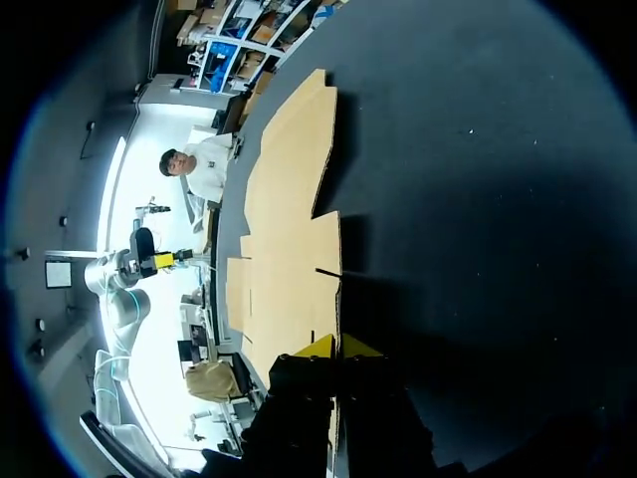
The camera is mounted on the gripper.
Operator: Would the cardboard at column 288, row 219 be farther from the viewpoint than the spot at column 250, row 368?
Robot: nope
Operator: I need to know: is the spot at column 219, row 277 nearer the camera than the spot at column 355, row 177 is?
Robot: nope
Operator: Report the depth value at the spot at column 162, row 226. Give it in centimeters. Say it as you would aloud.
Robot: two hundred twenty-eight centimetres
Operator: Camera distance of the spot at column 222, row 360? Give it in centimeters. Say it as you would aloud.
Robot: two hundred thirteen centimetres
Operator: Depth to the spot at column 225, row 104, please. Give it in centimeters. Say it as you would aloud.
Robot: two hundred thirty-seven centimetres
Operator: Check whether the distance from the camera to the spot at column 211, row 253 is below 300 centimetres.
Robot: yep
Operator: Compute the norm of the vector from the cardboard at column 288, row 219 to the spot at column 250, row 368. Give it in centimeters. Say it as you would aloud.
Robot: thirty-two centimetres
